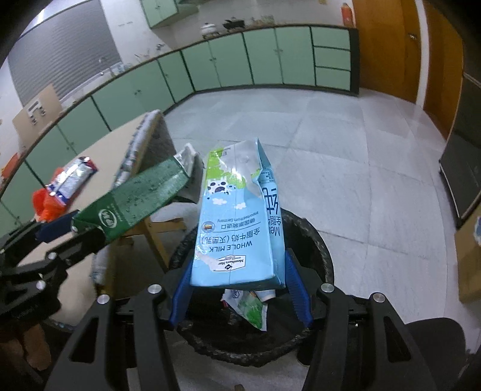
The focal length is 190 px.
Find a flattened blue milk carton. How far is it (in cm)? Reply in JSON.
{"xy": [237, 217], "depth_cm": 11.3}
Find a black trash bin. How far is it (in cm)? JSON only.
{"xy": [323, 253], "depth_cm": 32.9}
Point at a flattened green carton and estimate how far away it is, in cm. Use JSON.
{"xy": [138, 198], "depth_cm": 13.3}
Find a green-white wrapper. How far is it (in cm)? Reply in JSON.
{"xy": [251, 310], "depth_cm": 47.2}
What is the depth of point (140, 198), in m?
0.13
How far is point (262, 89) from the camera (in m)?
1.85
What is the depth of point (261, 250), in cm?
9.5
